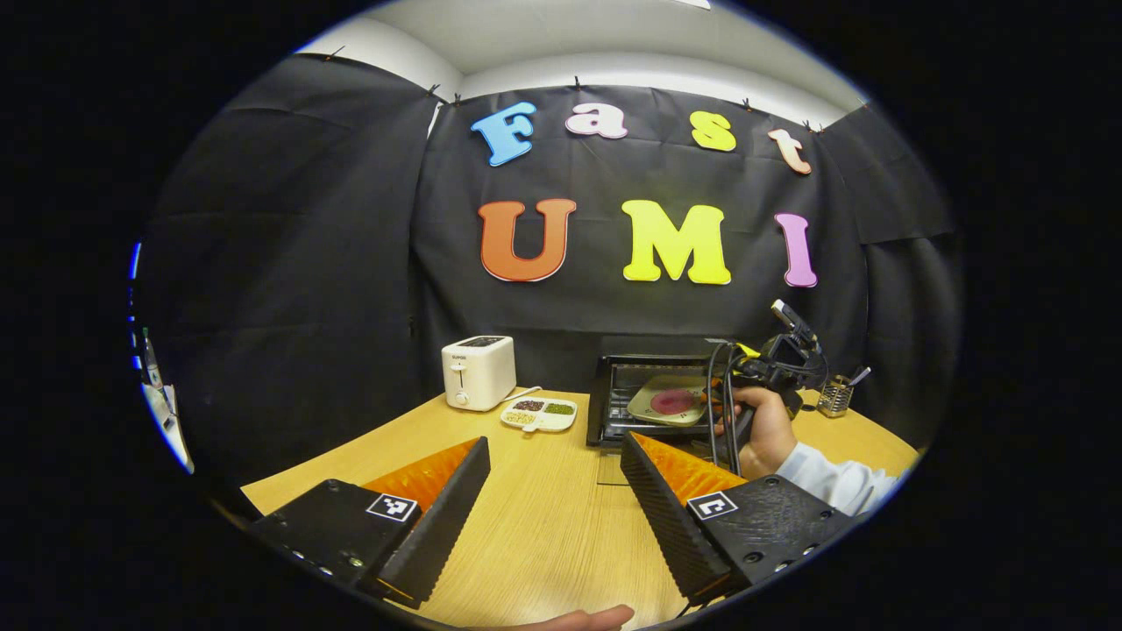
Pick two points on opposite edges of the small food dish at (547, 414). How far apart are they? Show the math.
True size: about 15.6 cm
Edge pixels: (500, 414), (575, 414)
Size in pixels = 575 - 500 = 75 px
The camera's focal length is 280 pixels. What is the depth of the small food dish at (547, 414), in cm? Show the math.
Depth = focal length * true size / size in pixels = 280 * 15.6 / 75 = 58.2 cm
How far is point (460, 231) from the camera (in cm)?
80.2
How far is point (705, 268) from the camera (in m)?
0.730
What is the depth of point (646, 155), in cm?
74.7
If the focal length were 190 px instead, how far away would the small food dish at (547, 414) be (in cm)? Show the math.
Depth = focal length * true size / size in pixels = 190 * 15.6 / 75 = 39.5 cm
